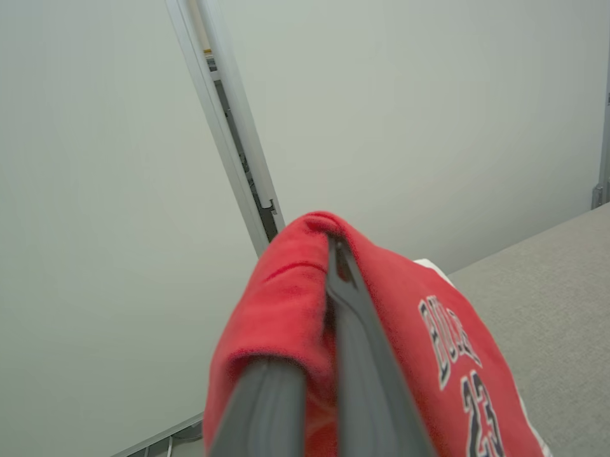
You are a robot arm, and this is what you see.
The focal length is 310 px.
What's the z-distance of pixel 106,107 from the camera, in cm? Spell it out. -> fifty centimetres
What's the z-distance of pixel 38,31 from the camera, in cm? Spell it out. -> forty-four centimetres
What's the z-distance of pixel 178,312 from the camera, in cm? Spell it out. -> sixty-four centimetres
What's the z-distance of pixel 74,58 from the camera, in cm? Spell it out. -> forty-six centimetres
What's the z-distance of pixel 498,263 from the camera, in cm? Spell it out. -> forty-nine centimetres
What's the z-distance of pixel 550,202 from the camera, in cm? Spell it out. -> ninety centimetres
Find the depth of pixel 88,347. Answer in cm. Spell it out. -> sixty centimetres
Between pixel 88,347 and pixel 106,107, how far is it, in cm? Spell it out. -> forty-four centimetres
